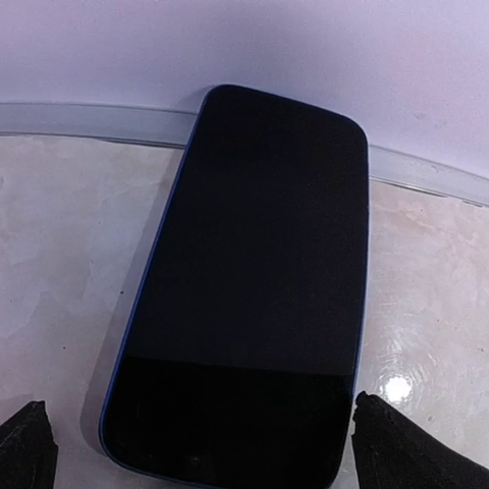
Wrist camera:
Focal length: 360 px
Robot, is the phone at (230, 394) under 2.2 cm from your finger tips?

Yes.

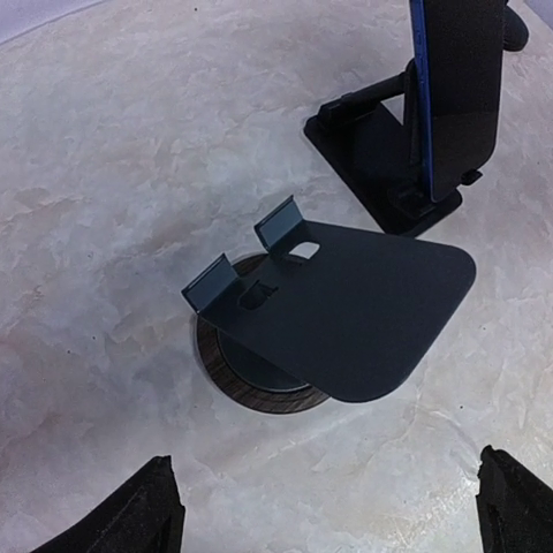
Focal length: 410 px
Robot, is the brown disc under 9 cm from your finger tips?

No.

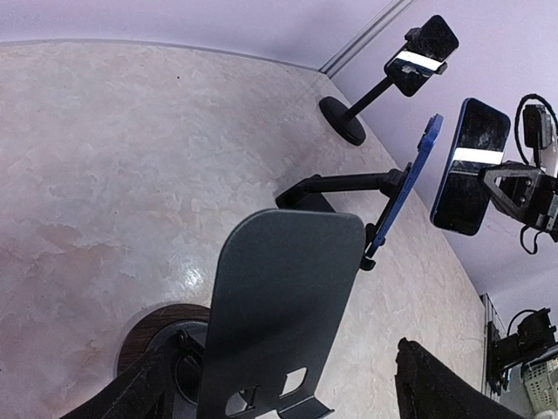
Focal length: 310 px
Robot, is the brown disc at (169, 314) under 20 cm from your finger tips?

Yes.

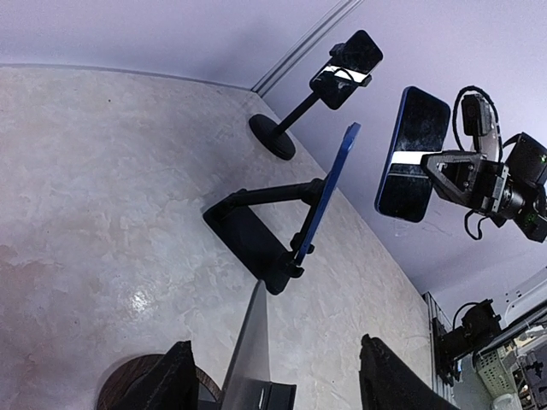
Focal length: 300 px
Robot, is the phone at (405, 188) under 60 cm from your finger tips?

Yes.

